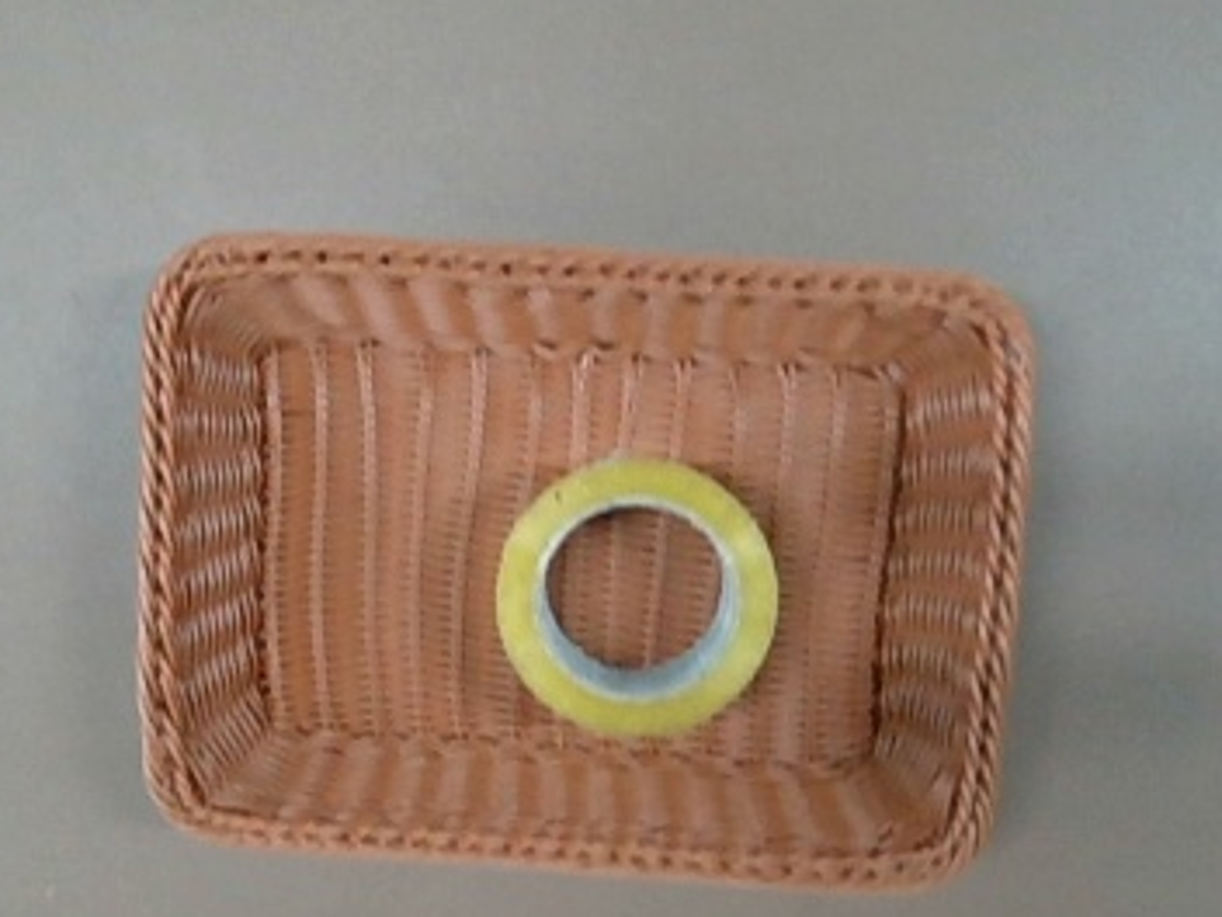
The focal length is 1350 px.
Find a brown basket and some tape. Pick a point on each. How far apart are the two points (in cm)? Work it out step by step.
Brown basket: at (359, 404), depth ≈ 58.3 cm
Tape: at (661, 699), depth ≈ 54.2 cm
Gap in the image plane ≈ 17.7 cm
Depth gap = 58.3 - 54.2 = 4.1 cm
Total distance = √(gap in the image plane² + depth gap²) = √(17.7² + 4.1²) = 18.2 cm
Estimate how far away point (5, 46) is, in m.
0.57
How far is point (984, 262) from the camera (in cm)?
56.8
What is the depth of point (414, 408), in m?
0.58
